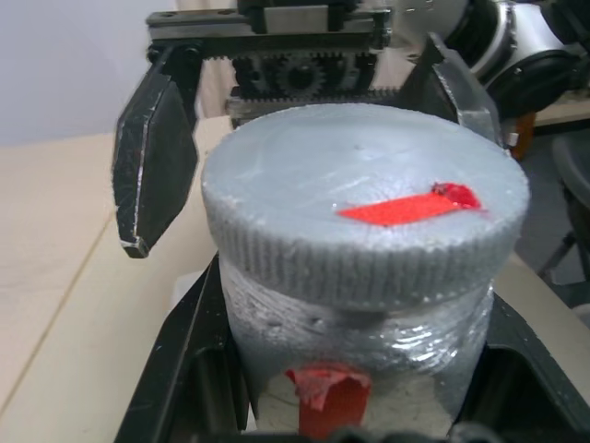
proximity winner the jar at <359, 347> vs the spot at pixel <233, 97>:
The jar at <359, 347>.
depth to the spot at pixel <47, 365>:
0.254 m.
range to the spot at pixel <221, 430>:
0.065 m.
nearer of the spot at pixel <165, 342> and the spot at pixel <478, 19>:
The spot at pixel <165, 342>.
additional distance the spot at pixel <479, 37> beyond the spot at pixel <365, 266>:
0.180 m.
